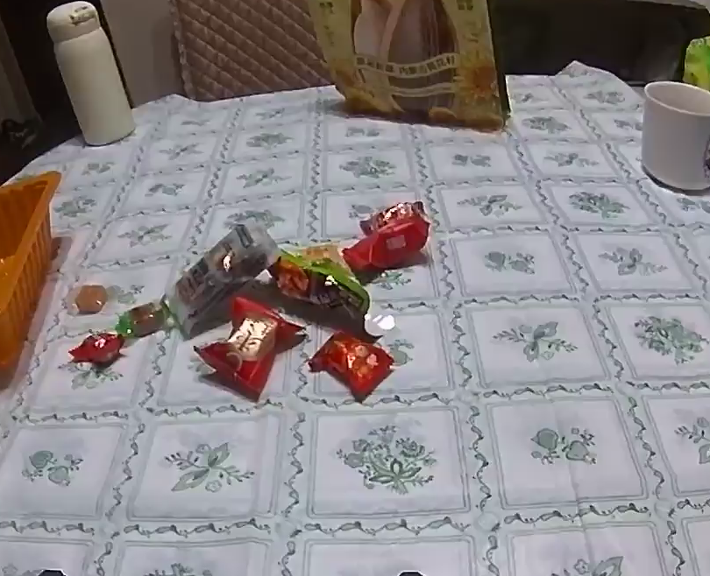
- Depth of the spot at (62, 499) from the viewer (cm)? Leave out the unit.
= 34
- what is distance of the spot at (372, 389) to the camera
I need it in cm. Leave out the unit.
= 39
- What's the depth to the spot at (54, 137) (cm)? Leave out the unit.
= 299
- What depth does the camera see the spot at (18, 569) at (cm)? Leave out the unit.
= 30
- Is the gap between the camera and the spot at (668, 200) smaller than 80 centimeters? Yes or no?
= Yes
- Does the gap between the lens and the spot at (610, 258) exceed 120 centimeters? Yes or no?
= No
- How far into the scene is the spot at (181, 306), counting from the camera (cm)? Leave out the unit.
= 45
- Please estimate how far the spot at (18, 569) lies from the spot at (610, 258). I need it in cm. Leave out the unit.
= 46
